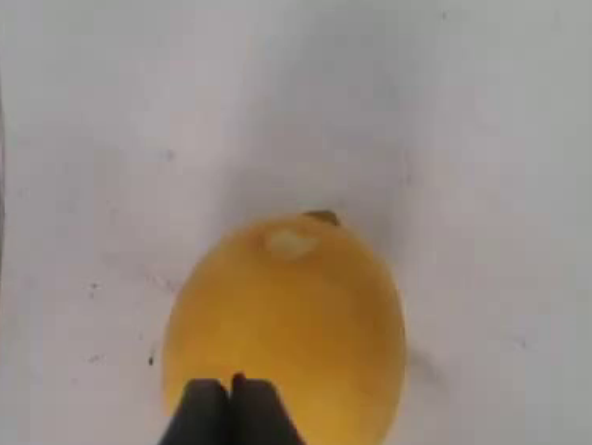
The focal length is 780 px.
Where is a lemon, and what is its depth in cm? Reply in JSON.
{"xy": [291, 320], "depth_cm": 16.0}
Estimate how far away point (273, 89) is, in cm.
23.3
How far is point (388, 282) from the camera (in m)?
0.177
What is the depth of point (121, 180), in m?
0.226
